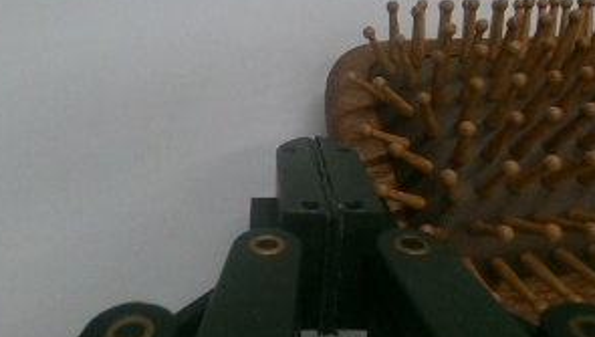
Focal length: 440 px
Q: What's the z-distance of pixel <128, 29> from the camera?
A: about 0.141 meters
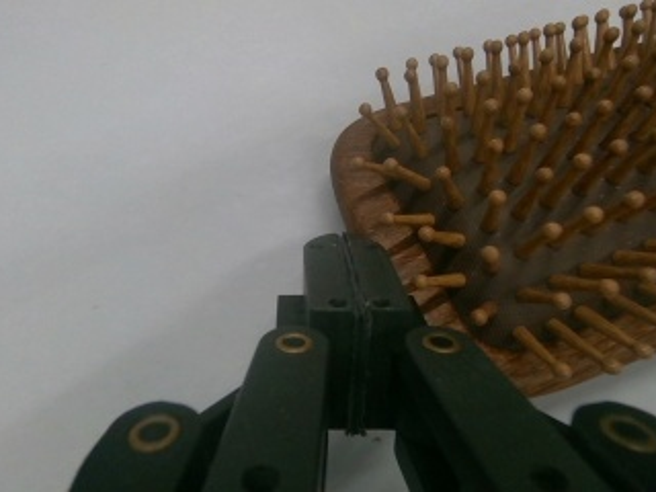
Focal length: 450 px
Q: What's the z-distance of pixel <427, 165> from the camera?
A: about 0.105 meters
